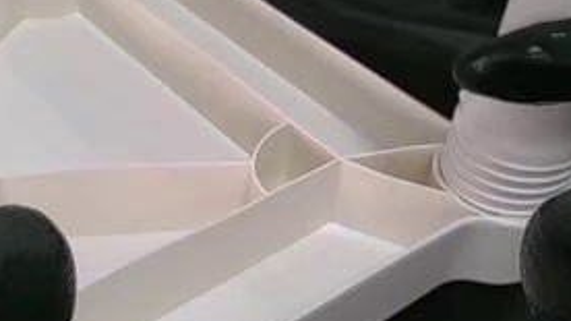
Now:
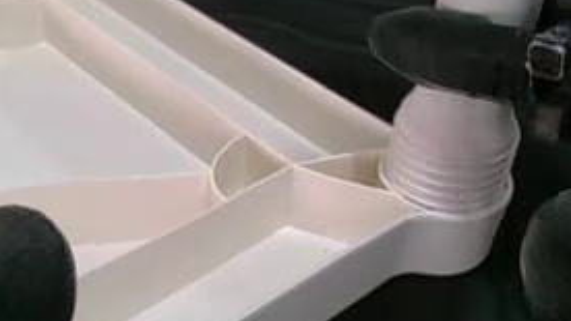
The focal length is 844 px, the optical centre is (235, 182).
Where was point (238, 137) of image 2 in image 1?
[282, 125]
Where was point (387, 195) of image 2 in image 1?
[443, 196]
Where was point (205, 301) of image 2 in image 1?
[245, 299]
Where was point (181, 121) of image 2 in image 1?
[217, 101]
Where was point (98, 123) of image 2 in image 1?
[129, 100]
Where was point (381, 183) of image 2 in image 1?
[436, 182]
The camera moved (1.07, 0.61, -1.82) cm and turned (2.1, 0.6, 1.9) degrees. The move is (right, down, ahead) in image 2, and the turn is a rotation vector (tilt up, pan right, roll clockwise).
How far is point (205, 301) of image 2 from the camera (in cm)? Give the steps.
Same point in image 1: (245, 299)
Lens distortion: small
Without the rotation = (245, 299) rotated by (-2.1, -0.6, -1.9) degrees = (241, 330)
Shift in x = 241 - 205 = 36 px
Pixels from centre = 241 - 235 = 6 px
Depth = (focal length * move right - pixels from centre * move ahead) / shift = (844 * 1.07 - 6 * (-1.82)) / 36 = (903.08 - (-10.92)) / 36 = 914 / 36 = 25.4 cm
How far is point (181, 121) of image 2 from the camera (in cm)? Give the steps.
Same point in image 1: (217, 101)
Lens distortion: small
Without the rotation = (217, 101) rotated by (-2.1, -0.6, -1.9) degrees = (206, 133)
Shift in x = 206 - 181 = 25 px
Pixels from centre = 206 - 235 = -29 px
Depth = (focal length * move right - pixels from centre * move ahead) / shift = (844 * 1.07 - (-29) * (-1.82)) / 25 = (903.08 - 52.78) / 25 = 850.3 / 25 = 34.0 cm
